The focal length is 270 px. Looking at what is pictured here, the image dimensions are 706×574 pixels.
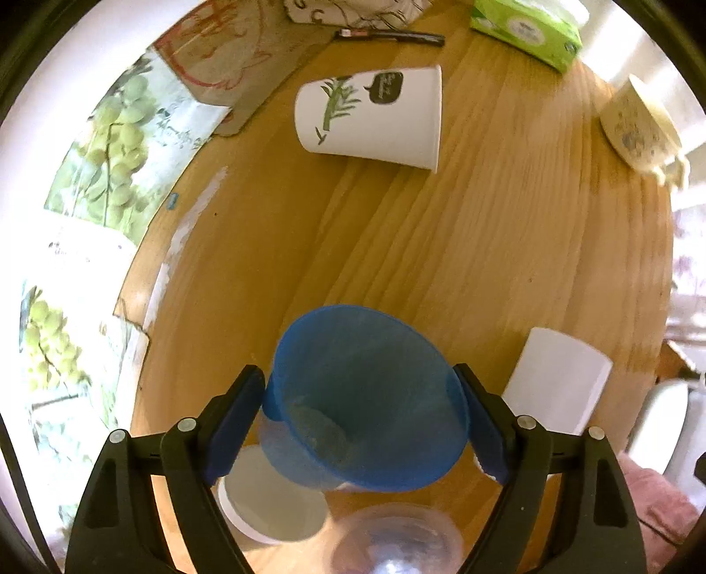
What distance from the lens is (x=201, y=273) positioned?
0.603 feet

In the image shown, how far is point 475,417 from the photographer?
0.083m

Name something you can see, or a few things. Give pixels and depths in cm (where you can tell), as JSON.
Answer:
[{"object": "white lid", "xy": [268, 504], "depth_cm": 11.8}, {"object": "blue cup", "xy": [366, 398], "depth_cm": 9.0}, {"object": "clear container", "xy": [397, 542]}]

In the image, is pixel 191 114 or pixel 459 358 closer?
pixel 459 358

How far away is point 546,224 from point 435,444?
178 mm

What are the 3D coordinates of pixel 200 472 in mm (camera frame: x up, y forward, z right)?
(-47, 53, -41)

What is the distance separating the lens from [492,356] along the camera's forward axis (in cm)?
16.2

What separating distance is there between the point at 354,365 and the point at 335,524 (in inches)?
6.21

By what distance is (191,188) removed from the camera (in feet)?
0.627

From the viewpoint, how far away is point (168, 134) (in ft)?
0.609

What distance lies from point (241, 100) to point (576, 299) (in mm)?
337

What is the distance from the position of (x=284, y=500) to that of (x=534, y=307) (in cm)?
20.8

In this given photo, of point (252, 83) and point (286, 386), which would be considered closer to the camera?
point (286, 386)

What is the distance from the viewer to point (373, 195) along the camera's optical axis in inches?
6.93

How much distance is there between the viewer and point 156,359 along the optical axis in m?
0.183

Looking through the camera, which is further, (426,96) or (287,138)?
(287,138)

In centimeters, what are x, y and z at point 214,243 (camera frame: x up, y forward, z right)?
(3.9, 18.4, -10.5)

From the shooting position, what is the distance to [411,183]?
6.87 inches
